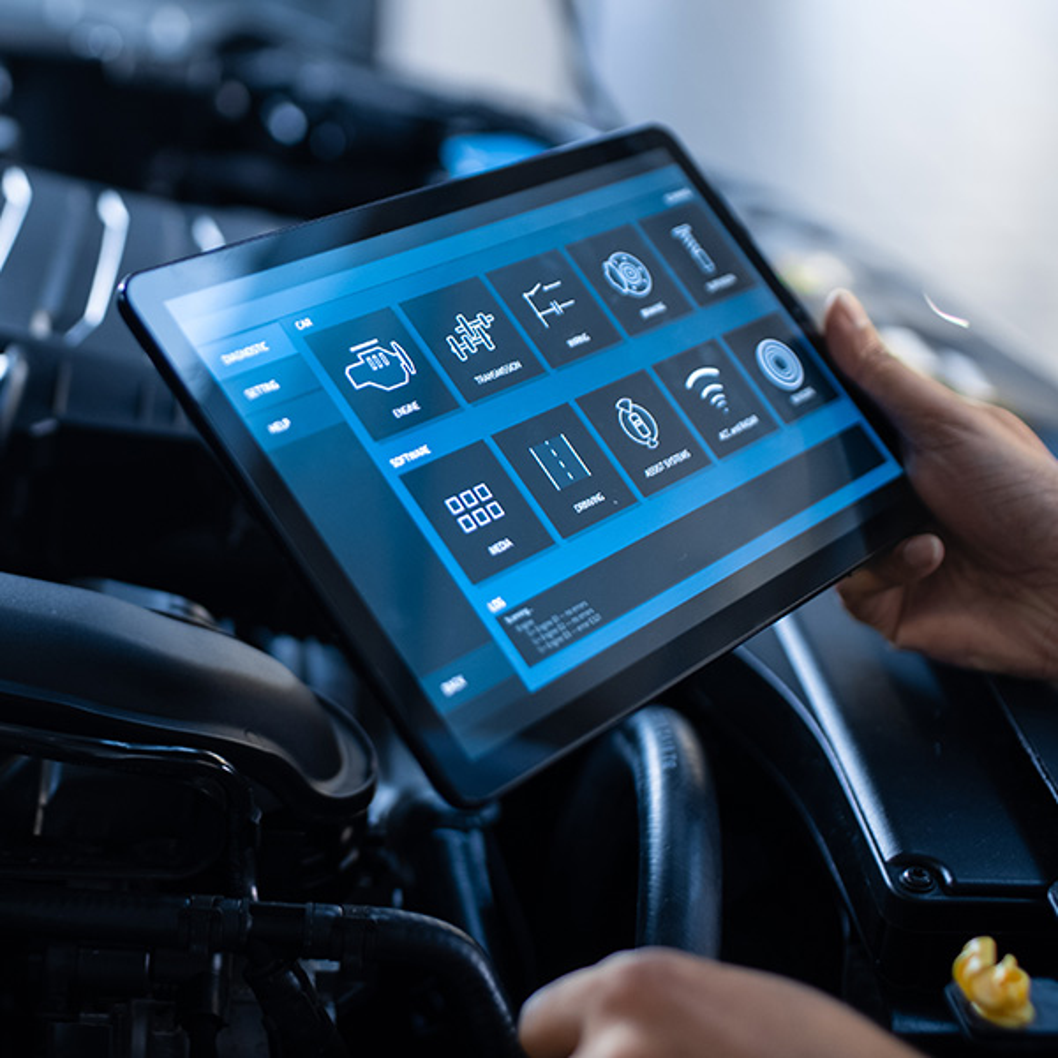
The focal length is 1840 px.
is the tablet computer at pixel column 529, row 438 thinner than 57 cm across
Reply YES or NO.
YES
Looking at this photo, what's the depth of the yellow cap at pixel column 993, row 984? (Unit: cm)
54.4 cm
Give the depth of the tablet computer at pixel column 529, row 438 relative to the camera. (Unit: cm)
61.7 cm
